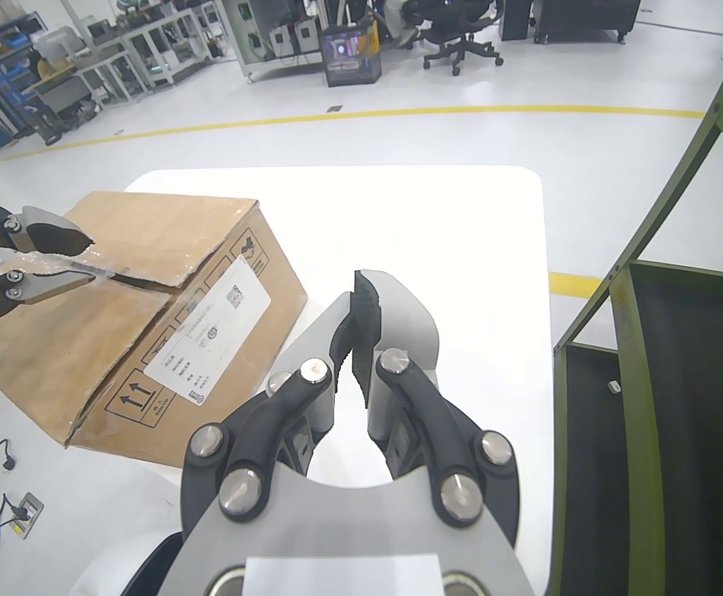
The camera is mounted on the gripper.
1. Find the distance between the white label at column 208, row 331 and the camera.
About 0.27 m.
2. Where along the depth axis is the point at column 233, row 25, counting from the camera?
About 2.74 m.
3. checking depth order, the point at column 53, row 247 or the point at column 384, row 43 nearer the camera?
The point at column 53, row 247.
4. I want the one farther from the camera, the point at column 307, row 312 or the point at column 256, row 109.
The point at column 256, row 109.
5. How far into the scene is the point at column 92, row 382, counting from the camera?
About 0.19 m.
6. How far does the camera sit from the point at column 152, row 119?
About 3.01 m.
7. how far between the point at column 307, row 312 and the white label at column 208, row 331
About 0.15 m.
